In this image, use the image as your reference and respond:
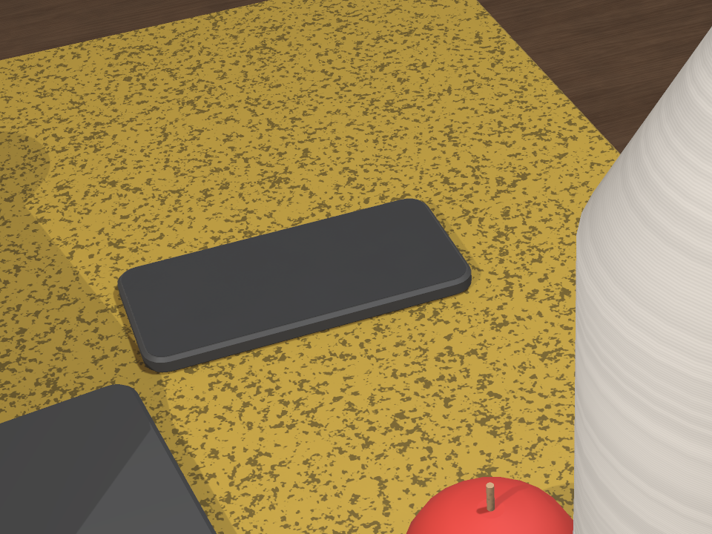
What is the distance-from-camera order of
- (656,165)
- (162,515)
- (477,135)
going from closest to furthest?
(656,165) < (162,515) < (477,135)

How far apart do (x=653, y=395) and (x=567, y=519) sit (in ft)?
0.74

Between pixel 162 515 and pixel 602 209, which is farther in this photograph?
pixel 162 515

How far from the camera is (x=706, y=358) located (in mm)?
269

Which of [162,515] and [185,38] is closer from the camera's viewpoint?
[162,515]

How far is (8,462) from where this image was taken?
590 mm

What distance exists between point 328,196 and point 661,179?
469 millimetres

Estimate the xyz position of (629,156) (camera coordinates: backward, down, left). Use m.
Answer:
(-0.291, -0.021, -0.051)

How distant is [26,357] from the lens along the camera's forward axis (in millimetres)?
659

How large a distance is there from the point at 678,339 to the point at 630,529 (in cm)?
5.3

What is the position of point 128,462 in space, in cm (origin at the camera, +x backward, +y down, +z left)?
(-58.4, 7.3, 8.5)

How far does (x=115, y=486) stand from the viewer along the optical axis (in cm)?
57.5

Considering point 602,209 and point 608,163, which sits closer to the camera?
point 602,209

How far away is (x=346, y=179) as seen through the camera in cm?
75.1

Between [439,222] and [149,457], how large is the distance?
19.7cm

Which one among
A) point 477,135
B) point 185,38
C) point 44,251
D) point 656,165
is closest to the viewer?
point 656,165

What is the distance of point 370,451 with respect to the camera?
1.957 ft

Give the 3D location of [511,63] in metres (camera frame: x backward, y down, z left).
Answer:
(-0.829, -0.109, -0.083)

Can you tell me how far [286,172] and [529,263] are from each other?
0.461ft

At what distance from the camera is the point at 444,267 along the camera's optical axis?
67.4 centimetres

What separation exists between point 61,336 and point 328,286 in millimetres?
117

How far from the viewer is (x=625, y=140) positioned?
1.96 m

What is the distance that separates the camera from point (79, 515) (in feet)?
1.85
